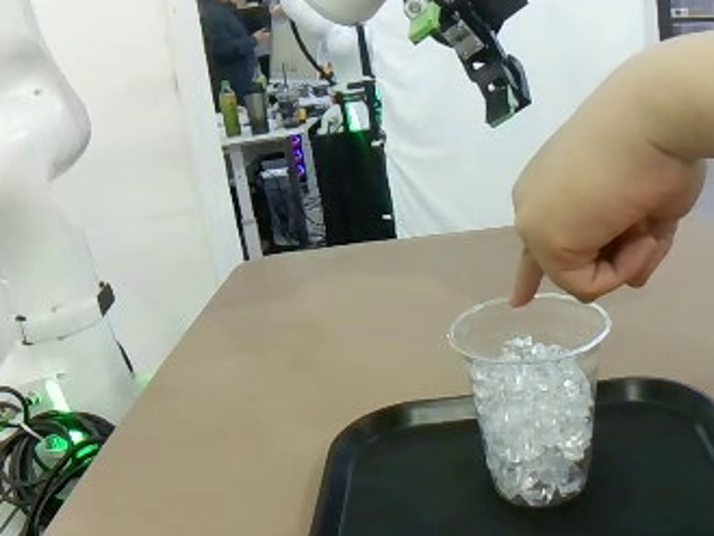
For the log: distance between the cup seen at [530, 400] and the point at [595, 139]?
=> About 14.1 cm
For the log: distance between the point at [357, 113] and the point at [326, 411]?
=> About 228.5 cm
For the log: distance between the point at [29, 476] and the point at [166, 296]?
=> About 132.5 cm
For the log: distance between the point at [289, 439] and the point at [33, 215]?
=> About 39.7 cm
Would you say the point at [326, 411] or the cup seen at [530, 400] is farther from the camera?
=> The point at [326, 411]
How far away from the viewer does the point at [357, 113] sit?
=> About 277.1 cm
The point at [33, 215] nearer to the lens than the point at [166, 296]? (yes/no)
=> Yes
